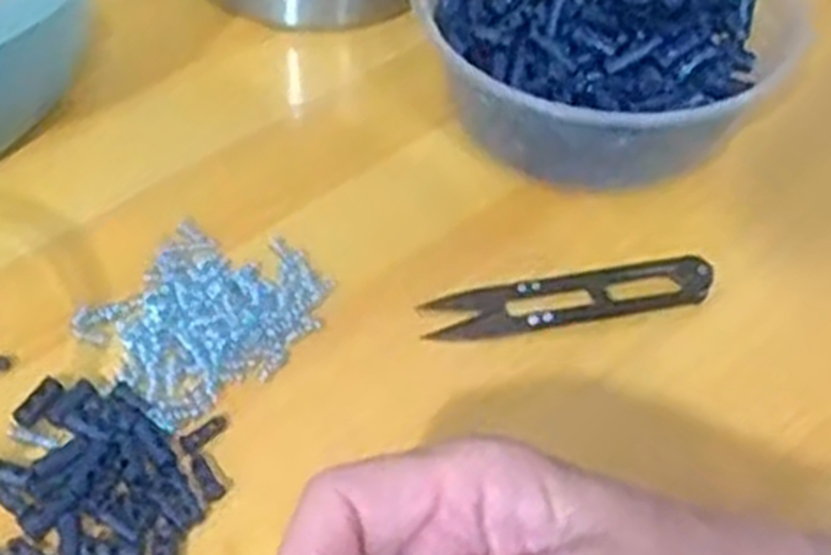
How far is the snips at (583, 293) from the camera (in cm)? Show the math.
Edges: (420, 311), (712, 265)
True span: about 10.2 cm
Span in pixels = sqrt((712 - 420)^2 + (311 - 265)^2) = 296 px
Focal length: about 1130 px
Distance from the camera = focal length * true span / span in pixels = 1130 * 10.2 / 296 = 38.9 cm
